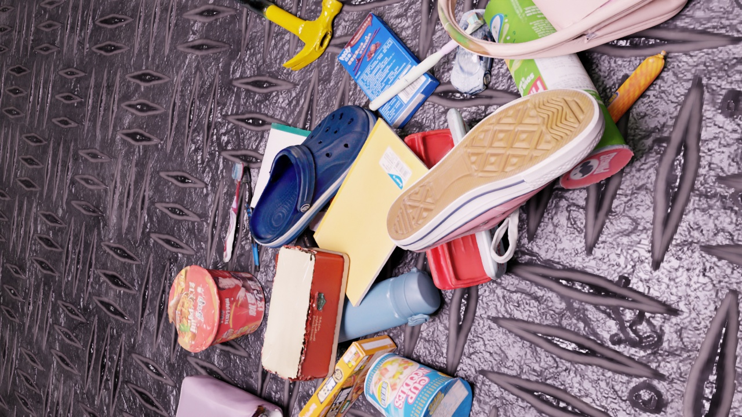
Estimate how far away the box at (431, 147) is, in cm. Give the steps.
Edges: (424, 131), (476, 285)
Actual size across the view ≈ 19.1 cm
Apparent size = √((476 - 424)² + (285 - 131)²) = 163 px
Focal length ≈ 530 px
Depth = focal length · actual size / apparent size = 530 · 19.1 / 163 = 62.1 cm
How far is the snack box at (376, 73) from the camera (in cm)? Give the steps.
Edges: (352, 36), (418, 108)
Actual size across the view ≈ 13.8 cm
Apparent size = √((418 - 352)² + (108 - 36)²) = 98 px
Depth = focal length · actual size / apparent size = 530 · 13.8 / 98 = 74.6 cm
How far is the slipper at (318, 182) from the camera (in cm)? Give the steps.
Edges: (347, 105), (264, 246)
Actual size across the view ≈ 23.3 cm
Apparent size = √((347 - 264)² + (246 - 105)²) = 164 px
Depth = focal length · actual size / apparent size = 530 · 23.3 / 164 = 75.3 cm
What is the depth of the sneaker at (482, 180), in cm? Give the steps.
Edges: (395, 244), (591, 95)
Actual size across the view ≈ 24.3 cm
Apparent size = √((591 - 395)² + (244 - 95)²) = 246 px
Depth = focal length · actual size / apparent size = 530 · 24.3 / 246 = 52.4 cm
